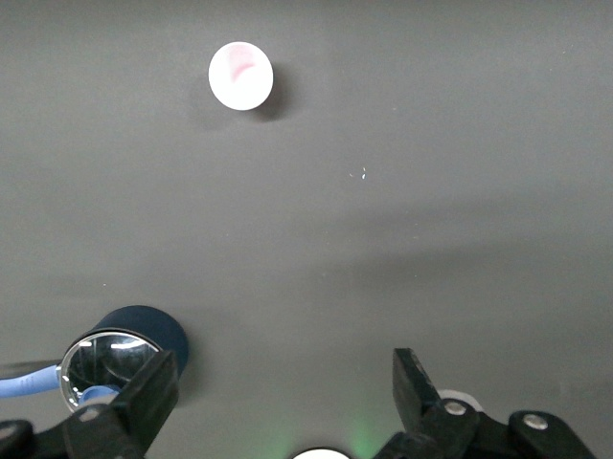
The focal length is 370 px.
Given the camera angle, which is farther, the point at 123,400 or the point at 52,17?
the point at 52,17

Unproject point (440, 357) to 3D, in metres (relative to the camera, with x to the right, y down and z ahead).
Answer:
(0.225, 0.213, 0.636)

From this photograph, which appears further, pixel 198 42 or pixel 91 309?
pixel 91 309

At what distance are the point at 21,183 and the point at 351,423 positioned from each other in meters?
0.671

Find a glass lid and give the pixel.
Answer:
(144,335)

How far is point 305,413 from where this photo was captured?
666 millimetres

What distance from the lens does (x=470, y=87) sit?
522 millimetres

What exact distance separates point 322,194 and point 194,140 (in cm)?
20.3

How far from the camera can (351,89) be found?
52.2cm

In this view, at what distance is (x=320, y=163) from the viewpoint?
0.550 m

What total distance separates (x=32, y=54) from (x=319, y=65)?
1.296ft

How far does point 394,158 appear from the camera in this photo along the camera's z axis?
54.8cm

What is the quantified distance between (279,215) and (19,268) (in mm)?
426

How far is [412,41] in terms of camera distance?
50.6 cm

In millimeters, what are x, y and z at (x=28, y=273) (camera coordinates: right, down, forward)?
(-452, 63, 591)

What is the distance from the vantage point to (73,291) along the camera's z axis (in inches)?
23.63

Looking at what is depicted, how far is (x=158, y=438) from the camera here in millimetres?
682

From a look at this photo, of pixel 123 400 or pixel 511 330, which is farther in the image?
pixel 511 330
